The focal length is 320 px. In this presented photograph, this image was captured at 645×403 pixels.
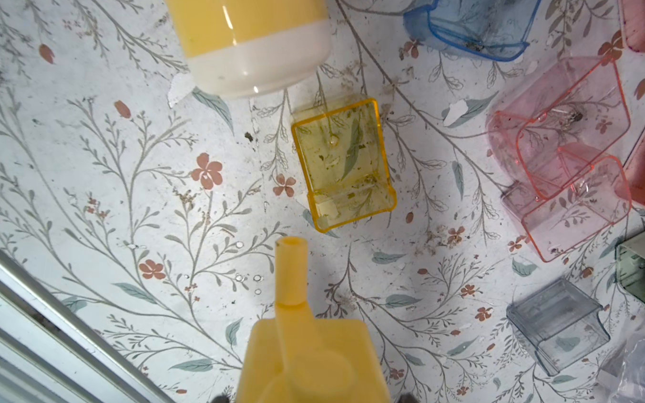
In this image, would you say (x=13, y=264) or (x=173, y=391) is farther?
(x=173, y=391)

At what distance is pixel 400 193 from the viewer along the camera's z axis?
216 millimetres

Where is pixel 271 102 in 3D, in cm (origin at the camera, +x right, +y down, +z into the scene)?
(-2.8, -5.0, 18.0)

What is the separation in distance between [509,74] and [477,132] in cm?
3.4

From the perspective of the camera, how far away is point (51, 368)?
9.28 inches

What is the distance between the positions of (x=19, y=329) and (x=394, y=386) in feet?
1.01

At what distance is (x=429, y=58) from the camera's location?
0.605 ft

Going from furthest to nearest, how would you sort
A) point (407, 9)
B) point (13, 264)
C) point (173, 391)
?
1. point (173, 391)
2. point (13, 264)
3. point (407, 9)

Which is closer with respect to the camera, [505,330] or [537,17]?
[537,17]

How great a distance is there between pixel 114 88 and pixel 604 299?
0.42 m

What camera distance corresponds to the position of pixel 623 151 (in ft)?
0.75

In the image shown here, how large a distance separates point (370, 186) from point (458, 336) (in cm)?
17.8

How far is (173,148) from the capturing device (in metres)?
0.18

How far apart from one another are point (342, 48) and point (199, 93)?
78mm

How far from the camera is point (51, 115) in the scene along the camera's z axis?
166 millimetres

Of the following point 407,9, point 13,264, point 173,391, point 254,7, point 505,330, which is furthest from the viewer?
point 505,330

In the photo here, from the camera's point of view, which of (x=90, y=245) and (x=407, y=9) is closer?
(x=407, y=9)

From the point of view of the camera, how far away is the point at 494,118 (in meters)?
0.20

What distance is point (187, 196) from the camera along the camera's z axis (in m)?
0.20

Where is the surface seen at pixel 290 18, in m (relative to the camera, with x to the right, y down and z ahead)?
(-0.009, -0.046, 0.090)

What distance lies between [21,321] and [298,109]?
23.0 cm

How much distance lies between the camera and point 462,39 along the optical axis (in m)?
0.18

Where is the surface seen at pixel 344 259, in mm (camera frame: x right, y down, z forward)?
(16, 41, 232)
